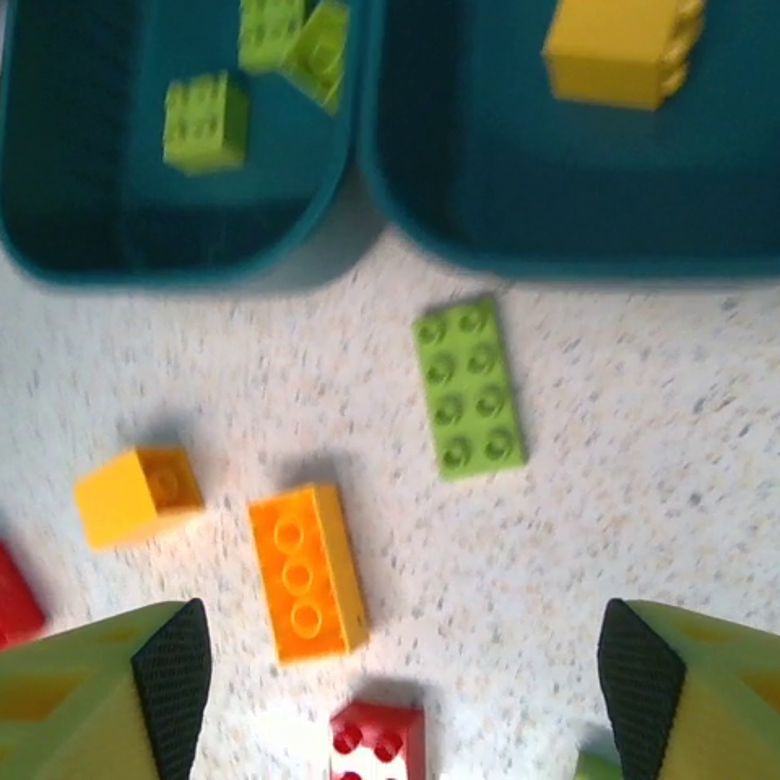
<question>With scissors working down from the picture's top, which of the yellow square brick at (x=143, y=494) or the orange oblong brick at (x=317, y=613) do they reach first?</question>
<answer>the yellow square brick</answer>
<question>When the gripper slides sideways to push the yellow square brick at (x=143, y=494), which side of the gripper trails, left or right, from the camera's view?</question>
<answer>right</answer>
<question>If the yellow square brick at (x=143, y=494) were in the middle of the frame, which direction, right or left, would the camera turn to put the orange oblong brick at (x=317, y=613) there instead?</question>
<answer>right</answer>
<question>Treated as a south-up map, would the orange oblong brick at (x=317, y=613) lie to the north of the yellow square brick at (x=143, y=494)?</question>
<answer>yes</answer>
